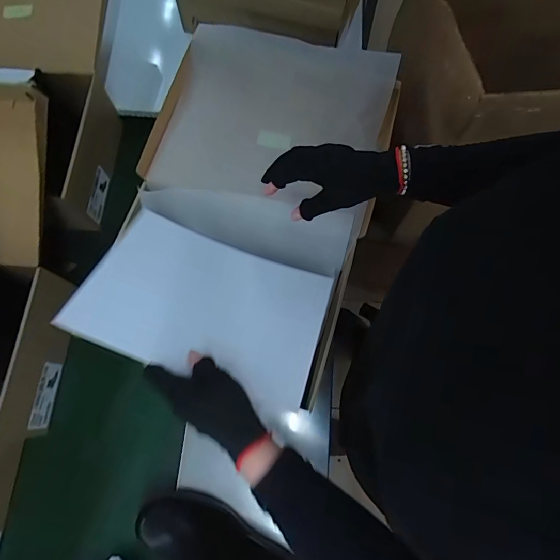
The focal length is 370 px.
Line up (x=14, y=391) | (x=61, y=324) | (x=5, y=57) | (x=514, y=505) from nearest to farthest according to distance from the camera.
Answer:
(x=514, y=505) < (x=61, y=324) < (x=14, y=391) < (x=5, y=57)

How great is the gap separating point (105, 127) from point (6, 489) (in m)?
0.638

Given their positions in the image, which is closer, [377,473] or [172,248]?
[377,473]

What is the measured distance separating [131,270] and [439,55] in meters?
0.569

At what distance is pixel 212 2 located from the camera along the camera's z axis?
73.9cm

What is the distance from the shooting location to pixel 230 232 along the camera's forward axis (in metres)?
0.532

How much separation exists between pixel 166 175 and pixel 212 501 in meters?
0.495

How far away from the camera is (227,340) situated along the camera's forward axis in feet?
1.736

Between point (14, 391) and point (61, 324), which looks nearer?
point (61, 324)

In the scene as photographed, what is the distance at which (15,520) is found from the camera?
566mm

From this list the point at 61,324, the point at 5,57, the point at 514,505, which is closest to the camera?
the point at 514,505

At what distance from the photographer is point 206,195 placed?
53.4 centimetres

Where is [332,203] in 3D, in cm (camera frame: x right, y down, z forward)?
(6.3, -9.1, 44.2)

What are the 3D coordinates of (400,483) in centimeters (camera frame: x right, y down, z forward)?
(15.0, 25.3, 46.1)

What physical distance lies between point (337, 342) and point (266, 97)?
0.386 metres

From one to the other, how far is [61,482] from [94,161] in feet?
1.823

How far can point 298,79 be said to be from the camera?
1.852 feet

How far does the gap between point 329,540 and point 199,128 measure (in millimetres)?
558

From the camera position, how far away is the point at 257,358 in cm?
52.6

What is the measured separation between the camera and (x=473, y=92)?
51.3cm

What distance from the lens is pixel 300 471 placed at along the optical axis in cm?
35.7

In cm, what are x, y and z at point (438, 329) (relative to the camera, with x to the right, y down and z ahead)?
(20.6, 6.4, 48.2)

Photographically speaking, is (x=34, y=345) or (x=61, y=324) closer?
(x=61, y=324)
